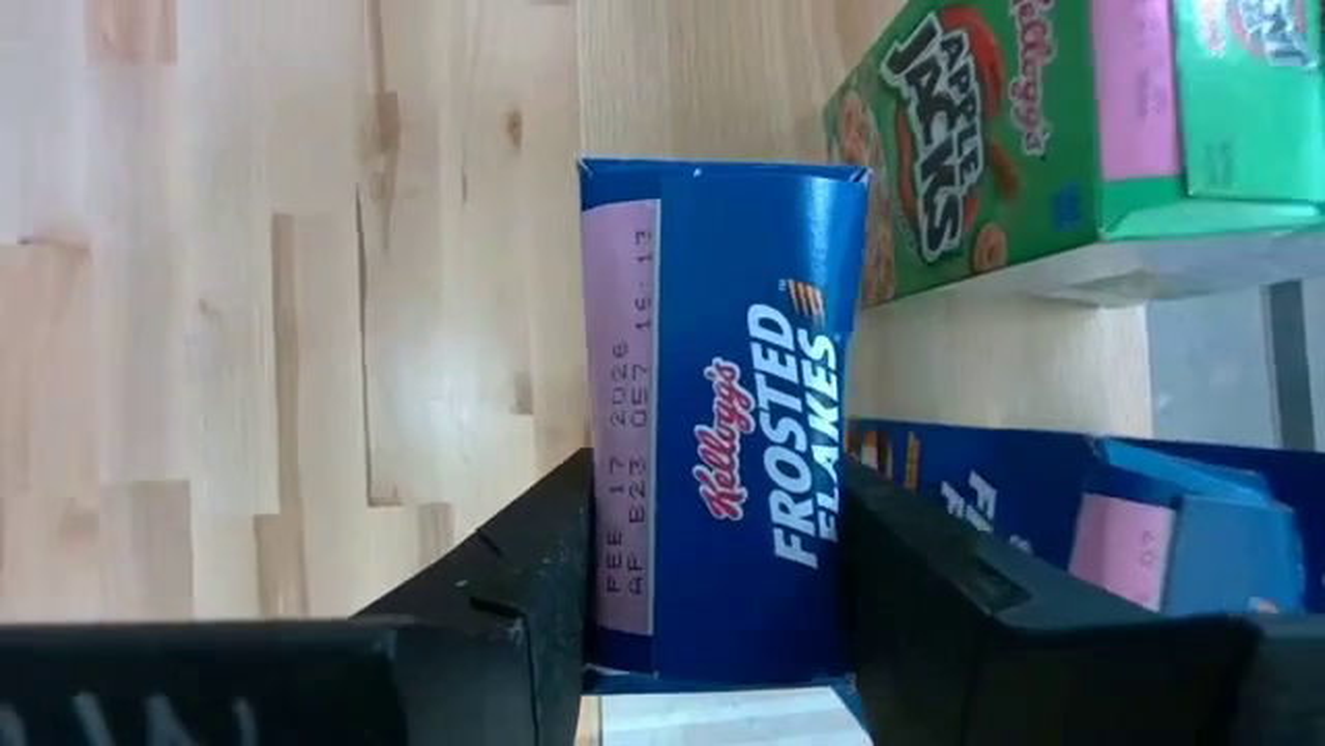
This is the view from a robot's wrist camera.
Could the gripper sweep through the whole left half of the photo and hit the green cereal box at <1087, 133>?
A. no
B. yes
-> A.
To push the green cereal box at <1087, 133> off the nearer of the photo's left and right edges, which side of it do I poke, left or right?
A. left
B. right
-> A.
